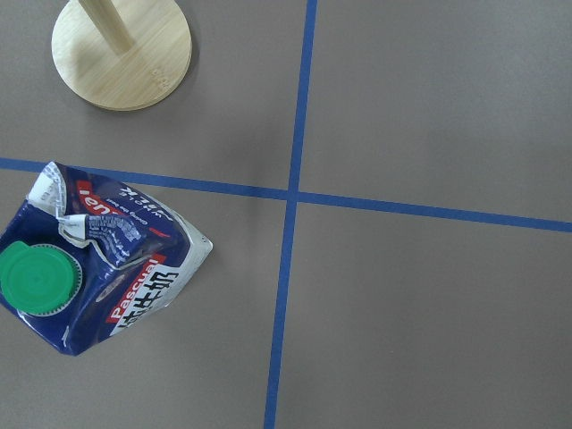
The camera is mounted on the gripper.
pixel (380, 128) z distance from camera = 40.8 centimetres
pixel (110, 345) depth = 37.3 centimetres
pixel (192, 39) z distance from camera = 40.1 centimetres
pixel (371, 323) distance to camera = 39.2 centimetres
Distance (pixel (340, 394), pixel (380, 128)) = 25.6 centimetres
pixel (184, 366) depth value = 37.6 centimetres
